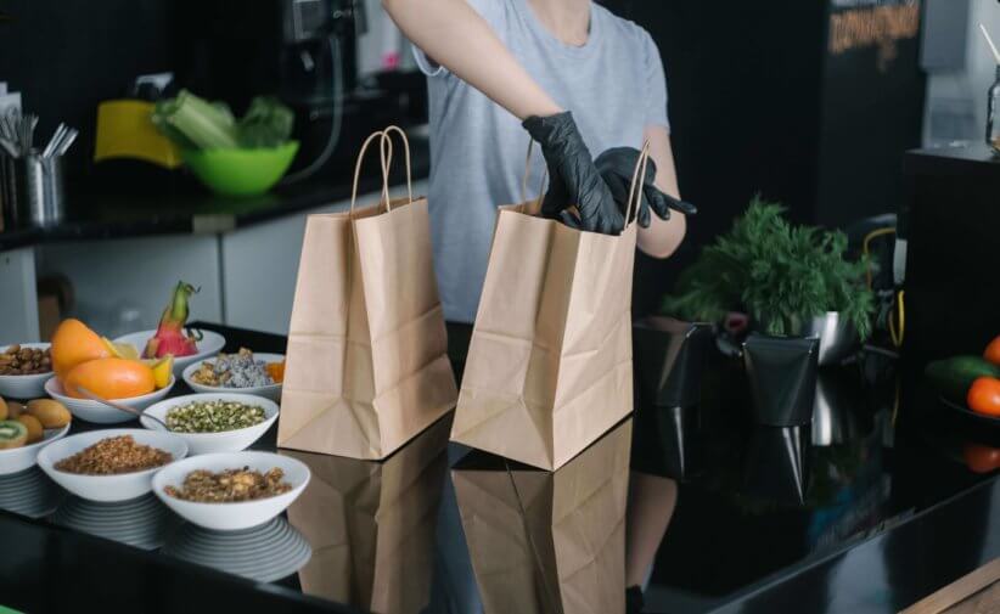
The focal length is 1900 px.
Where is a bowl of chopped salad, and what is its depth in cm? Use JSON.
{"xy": [213, 420], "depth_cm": 210.7}
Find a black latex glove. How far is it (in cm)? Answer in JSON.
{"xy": [573, 176], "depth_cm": 215.3}
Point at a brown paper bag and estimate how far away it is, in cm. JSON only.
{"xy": [365, 328], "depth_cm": 208.4}
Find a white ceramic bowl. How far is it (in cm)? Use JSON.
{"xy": [231, 510], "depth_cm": 186.9}
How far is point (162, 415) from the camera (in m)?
2.136
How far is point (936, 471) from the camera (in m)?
2.135
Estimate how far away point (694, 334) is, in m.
2.280
